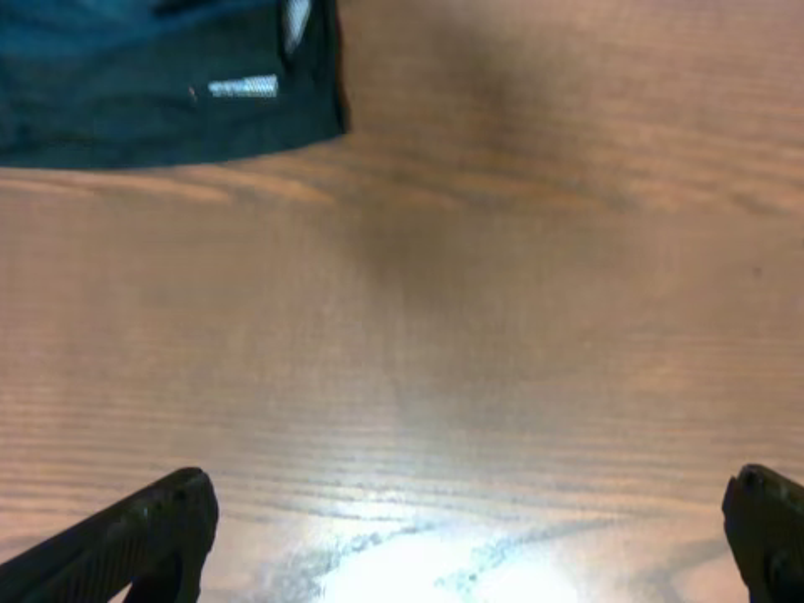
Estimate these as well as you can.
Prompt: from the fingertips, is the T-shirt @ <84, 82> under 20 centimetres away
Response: No.

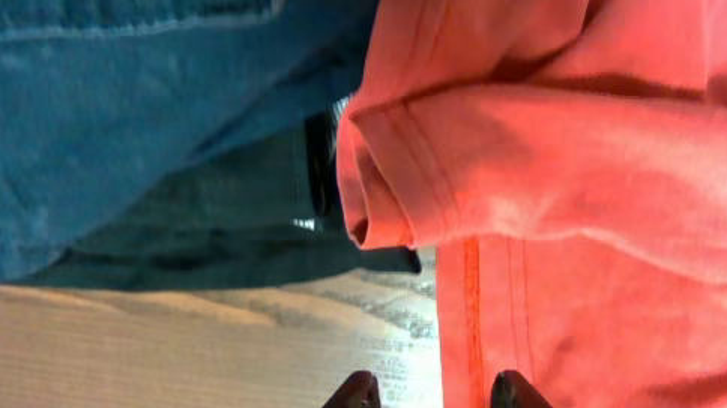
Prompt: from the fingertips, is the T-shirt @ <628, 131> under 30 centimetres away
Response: Yes.

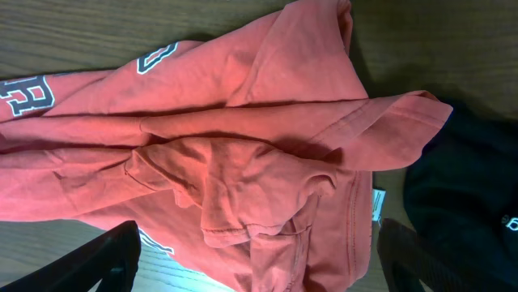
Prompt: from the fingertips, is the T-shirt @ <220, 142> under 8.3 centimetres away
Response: No.

